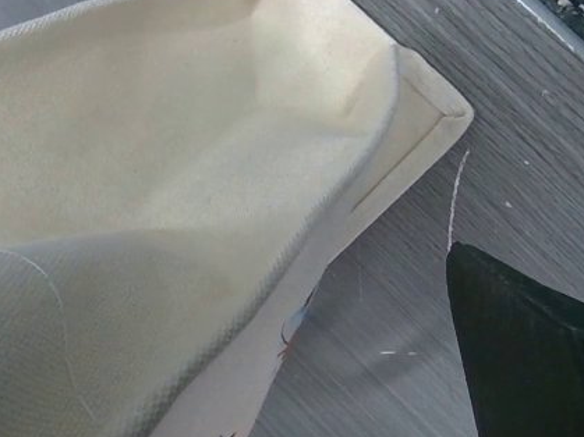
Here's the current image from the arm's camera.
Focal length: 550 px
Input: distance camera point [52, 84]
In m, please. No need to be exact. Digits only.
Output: 0.16
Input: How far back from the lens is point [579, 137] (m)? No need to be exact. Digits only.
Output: 0.22
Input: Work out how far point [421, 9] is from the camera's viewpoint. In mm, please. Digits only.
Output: 227
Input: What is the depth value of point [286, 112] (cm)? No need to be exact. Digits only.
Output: 25
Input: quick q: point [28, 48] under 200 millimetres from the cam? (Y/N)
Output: Y.
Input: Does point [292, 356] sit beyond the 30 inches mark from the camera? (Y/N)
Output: N.
